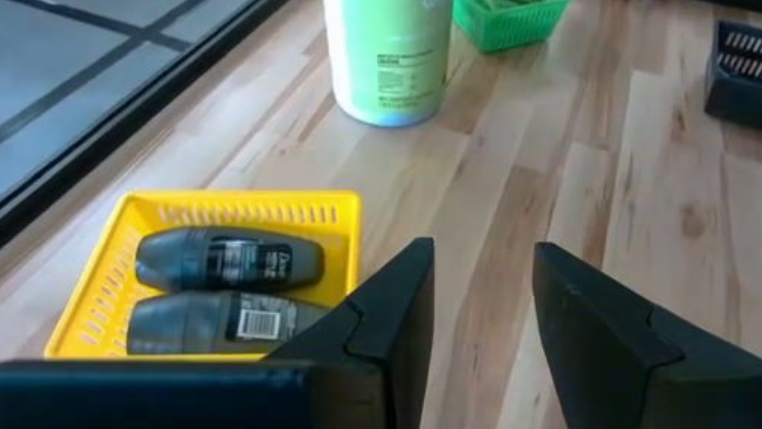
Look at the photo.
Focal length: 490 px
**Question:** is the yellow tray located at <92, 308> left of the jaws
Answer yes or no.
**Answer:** yes

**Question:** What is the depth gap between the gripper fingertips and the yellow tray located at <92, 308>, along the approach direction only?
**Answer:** Estimated 13 centimetres.

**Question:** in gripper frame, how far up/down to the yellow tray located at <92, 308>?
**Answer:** You'd move 10 centimetres down.

